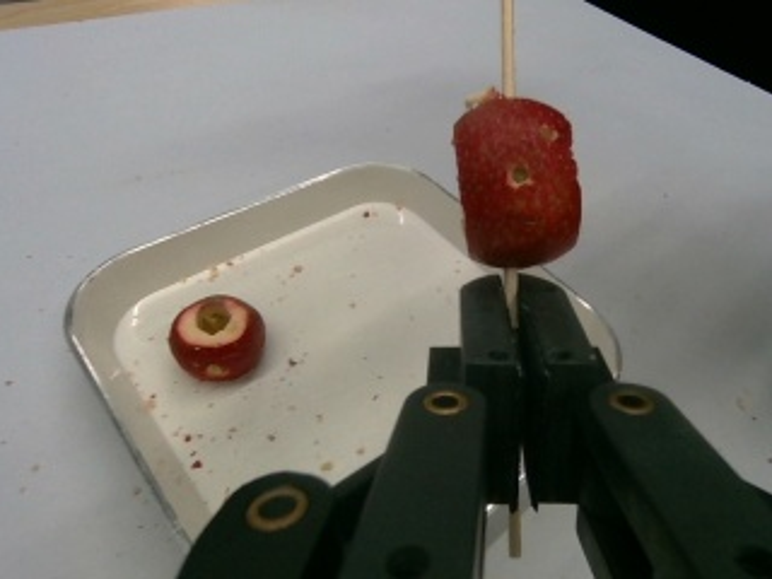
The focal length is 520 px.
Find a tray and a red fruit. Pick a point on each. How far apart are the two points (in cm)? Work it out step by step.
Tray: at (341, 256), depth ≈ 22.3 cm
Red fruit: at (218, 331), depth ≈ 17.3 cm
Offset in the image plane ≈ 4.1 cm
Depth offset = 22.3 − 17.3 = 5.0 cm
Total distance = √(offset in the image plane² + depth offset²) = √(4.1² + 5.0²) = 6.5 cm
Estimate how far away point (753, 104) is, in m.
0.398
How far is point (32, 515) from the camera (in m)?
0.144
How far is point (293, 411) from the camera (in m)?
0.172
